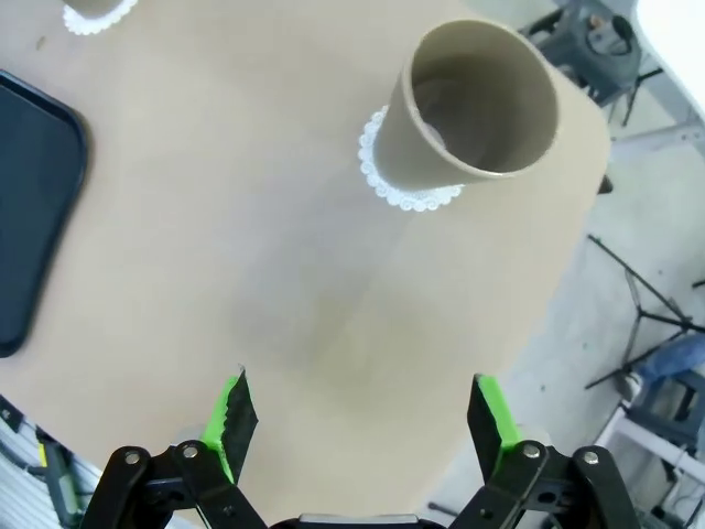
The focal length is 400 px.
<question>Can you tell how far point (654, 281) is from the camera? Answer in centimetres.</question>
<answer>Somewhere near 129.2 centimetres.</answer>
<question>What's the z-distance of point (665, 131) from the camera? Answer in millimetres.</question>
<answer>Approximately 584 millimetres.</answer>
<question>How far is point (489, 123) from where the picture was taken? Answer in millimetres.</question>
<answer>Roughly 249 millimetres from the viewpoint.</answer>
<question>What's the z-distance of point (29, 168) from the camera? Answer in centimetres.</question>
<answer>The camera is 28.2 centimetres from point (29, 168).</answer>
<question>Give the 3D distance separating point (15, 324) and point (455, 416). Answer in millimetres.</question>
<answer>approx 445 millimetres</answer>
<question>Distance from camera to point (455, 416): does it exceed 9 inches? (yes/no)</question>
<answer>yes</answer>
